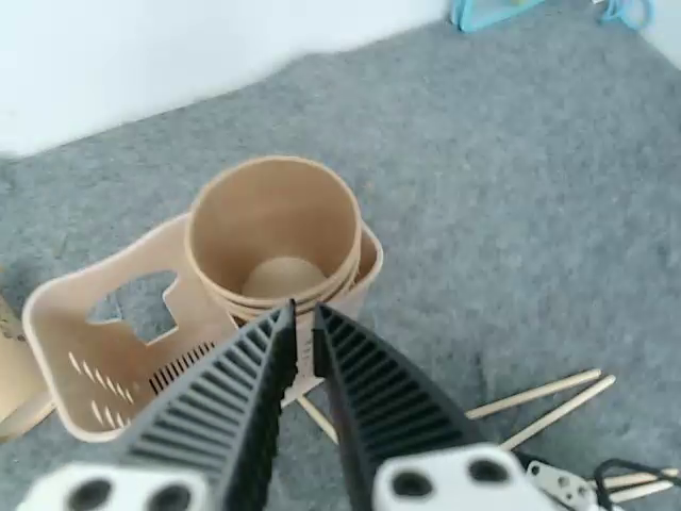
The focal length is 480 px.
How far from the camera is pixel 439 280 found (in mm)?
400

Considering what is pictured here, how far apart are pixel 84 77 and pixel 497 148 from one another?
37.4cm

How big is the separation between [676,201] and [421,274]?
0.279 metres

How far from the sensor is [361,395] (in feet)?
0.318

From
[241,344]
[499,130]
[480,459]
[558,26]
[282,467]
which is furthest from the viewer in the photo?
[558,26]

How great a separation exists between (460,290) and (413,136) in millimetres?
167

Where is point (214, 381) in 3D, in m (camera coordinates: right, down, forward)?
(-0.026, 0.026, 0.100)

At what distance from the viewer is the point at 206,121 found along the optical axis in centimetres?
45.3

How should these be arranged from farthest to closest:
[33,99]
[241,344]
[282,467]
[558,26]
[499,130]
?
[558,26] → [499,130] → [33,99] → [282,467] → [241,344]

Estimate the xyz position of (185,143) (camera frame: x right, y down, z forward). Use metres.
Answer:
(-0.139, -0.104, 0.438)

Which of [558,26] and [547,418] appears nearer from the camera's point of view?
[547,418]

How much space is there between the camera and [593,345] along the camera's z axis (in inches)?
15.28

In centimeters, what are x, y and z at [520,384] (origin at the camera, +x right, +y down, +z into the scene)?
(13.8, 9.7, 36.6)

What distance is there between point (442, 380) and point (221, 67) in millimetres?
333

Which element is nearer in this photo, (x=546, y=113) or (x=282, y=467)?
(x=282, y=467)

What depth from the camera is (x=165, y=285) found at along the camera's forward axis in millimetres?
371

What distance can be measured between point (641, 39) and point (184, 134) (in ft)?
1.839

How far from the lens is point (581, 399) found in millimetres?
364

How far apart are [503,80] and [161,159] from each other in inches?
14.47

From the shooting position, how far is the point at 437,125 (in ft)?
1.590

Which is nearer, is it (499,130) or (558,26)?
(499,130)

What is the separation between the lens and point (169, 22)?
383mm

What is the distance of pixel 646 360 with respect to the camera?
1.270 feet
